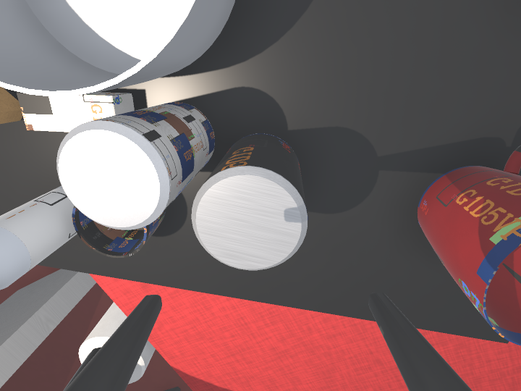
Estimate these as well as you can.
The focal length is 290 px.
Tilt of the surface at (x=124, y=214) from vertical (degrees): 90
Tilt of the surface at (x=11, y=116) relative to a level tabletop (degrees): 90
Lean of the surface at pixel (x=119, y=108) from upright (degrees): 0
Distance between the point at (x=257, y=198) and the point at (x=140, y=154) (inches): 3
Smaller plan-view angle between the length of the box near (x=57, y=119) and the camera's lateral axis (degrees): 2
